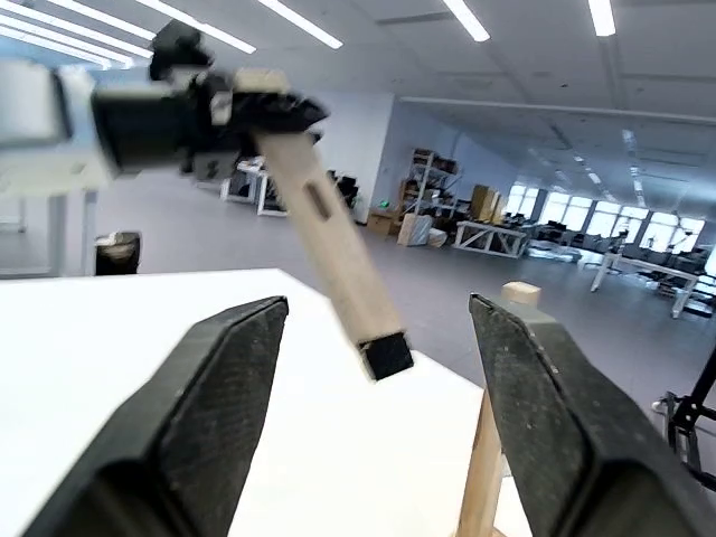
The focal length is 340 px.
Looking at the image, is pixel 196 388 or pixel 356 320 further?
pixel 356 320

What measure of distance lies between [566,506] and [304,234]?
0.607 ft

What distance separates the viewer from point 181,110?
208mm

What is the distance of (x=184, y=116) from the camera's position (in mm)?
209

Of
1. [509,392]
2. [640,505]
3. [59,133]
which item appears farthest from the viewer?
[59,133]

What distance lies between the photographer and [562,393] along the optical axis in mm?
62

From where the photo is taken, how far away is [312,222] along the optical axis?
21.2 cm

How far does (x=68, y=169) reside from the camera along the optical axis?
0.20m

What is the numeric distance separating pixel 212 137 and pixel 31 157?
0.304ft

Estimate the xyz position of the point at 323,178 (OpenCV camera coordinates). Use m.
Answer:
(-0.030, -0.070, 0.223)

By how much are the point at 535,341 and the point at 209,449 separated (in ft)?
0.23

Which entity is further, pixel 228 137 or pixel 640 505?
pixel 228 137

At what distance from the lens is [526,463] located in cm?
7.2

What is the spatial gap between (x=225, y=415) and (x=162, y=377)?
0.01 metres

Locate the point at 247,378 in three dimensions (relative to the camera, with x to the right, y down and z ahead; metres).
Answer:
(-0.029, 0.022, 0.080)

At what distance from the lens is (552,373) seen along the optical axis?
0.07 metres

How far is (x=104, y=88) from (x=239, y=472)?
233mm

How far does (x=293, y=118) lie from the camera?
216 millimetres

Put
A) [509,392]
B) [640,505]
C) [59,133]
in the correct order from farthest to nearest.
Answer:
[59,133]
[509,392]
[640,505]

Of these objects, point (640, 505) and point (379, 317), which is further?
point (379, 317)

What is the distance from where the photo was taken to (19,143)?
0.17 metres

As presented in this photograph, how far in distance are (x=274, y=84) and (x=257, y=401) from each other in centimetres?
20.7

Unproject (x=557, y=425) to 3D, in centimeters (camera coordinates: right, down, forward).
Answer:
(3.5, 2.6, 6.3)
